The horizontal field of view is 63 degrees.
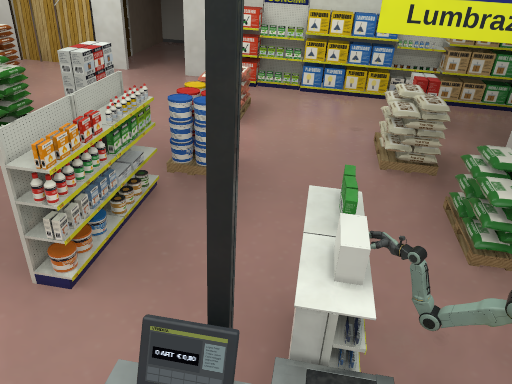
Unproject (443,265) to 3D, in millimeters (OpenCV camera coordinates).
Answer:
(1893, 742, 4191)

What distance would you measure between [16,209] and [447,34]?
3.252 meters

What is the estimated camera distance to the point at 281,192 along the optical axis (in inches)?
210.72

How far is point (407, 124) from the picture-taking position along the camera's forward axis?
5761mm

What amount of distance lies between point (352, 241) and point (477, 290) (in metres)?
2.580

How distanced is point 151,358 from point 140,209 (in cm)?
325.8

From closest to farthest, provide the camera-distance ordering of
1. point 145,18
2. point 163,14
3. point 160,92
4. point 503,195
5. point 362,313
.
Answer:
point 362,313, point 503,195, point 160,92, point 145,18, point 163,14

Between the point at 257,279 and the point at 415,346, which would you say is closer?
the point at 415,346

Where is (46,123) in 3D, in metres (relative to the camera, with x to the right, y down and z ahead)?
(-1.792, -0.586, 3.550)

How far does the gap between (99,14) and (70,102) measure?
24.376 feet

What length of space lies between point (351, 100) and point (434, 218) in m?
4.836

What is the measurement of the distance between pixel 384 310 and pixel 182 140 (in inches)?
129.06

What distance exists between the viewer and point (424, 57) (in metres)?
9.273

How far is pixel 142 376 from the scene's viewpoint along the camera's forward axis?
1.743 m

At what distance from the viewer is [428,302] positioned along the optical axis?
1968mm

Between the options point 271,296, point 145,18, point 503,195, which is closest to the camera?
point 271,296

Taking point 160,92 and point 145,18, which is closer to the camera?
point 160,92

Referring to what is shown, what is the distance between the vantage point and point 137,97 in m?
4.475

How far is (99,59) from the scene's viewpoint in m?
6.901

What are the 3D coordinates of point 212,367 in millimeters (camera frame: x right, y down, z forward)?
(-178, 718, 1698)

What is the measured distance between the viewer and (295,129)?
24.327 ft

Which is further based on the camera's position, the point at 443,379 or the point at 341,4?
the point at 341,4

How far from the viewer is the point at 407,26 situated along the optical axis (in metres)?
1.335
